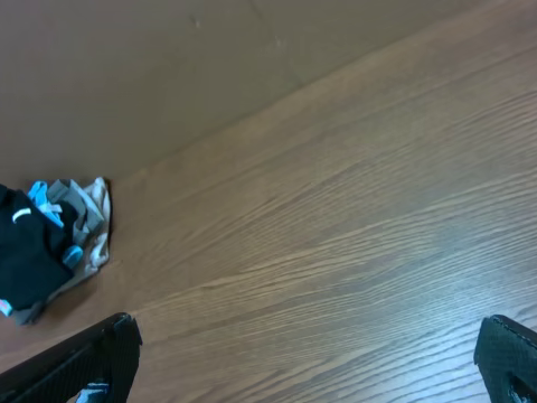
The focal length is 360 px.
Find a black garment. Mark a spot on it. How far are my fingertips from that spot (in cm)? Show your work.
Where the fingertips would meet: at (306, 333), depth ≈ 9.5 cm
Black garment: at (16, 250), depth ≈ 69.0 cm
Forward = object depth − fingertip depth = 69.0 − 9.5 = 59.5 cm
Right of the fingertips ≈ -55.9 cm
Down from the fingertips ≈ 6.1 cm
Distance = √(forward² + right² + down²) = √(59.5² + (-55.9)² + 6.1²) = 81.9 cm
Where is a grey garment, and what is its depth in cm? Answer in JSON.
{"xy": [60, 191], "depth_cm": 80.6}
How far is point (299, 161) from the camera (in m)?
0.661
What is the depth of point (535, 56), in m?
0.546
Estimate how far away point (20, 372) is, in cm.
6.2
